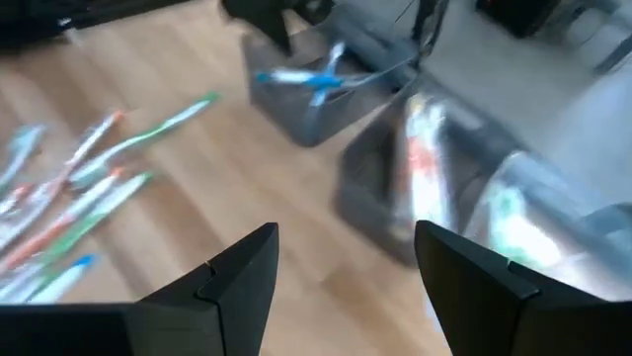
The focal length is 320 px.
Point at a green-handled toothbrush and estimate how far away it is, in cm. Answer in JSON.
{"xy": [89, 173], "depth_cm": 32.7}
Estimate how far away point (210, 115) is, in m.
0.401
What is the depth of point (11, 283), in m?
0.265
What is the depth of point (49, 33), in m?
0.409
